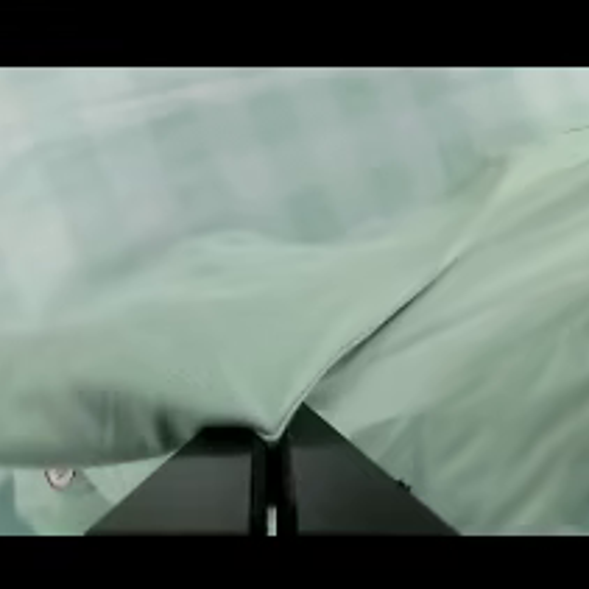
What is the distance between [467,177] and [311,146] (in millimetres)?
151

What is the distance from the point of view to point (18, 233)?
41.2 centimetres

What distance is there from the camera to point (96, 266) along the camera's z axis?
429mm

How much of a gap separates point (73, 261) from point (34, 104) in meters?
0.107

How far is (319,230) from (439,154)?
14.2 cm

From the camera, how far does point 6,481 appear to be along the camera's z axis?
383mm

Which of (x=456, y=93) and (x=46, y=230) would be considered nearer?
(x=46, y=230)

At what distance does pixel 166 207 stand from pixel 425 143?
237mm

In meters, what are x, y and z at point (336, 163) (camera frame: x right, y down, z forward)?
(0.033, -0.102, 0.527)

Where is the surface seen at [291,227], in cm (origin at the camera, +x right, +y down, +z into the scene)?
(-0.2, -5.0, 49.8)

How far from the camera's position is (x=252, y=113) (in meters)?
0.505

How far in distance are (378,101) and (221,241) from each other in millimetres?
192

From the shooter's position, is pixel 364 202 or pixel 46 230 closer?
pixel 46 230

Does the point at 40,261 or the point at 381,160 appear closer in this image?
the point at 40,261

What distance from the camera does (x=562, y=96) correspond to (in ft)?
2.157

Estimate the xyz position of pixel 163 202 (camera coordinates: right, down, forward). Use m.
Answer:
(-0.090, -0.063, 0.458)

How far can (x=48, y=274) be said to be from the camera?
0.415 m

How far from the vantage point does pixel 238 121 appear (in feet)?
1.632

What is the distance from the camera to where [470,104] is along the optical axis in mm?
602

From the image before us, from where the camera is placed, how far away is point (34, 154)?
0.427 meters

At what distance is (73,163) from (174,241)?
0.082 m
